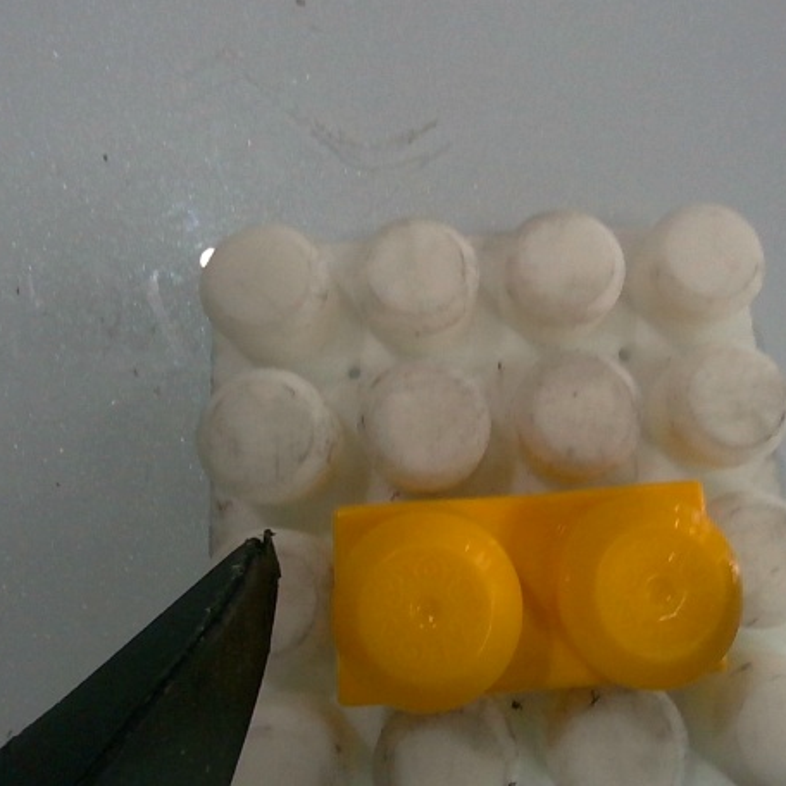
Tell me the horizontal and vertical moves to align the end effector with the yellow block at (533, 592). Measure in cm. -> 0.1cm to the left / 0.8cm down
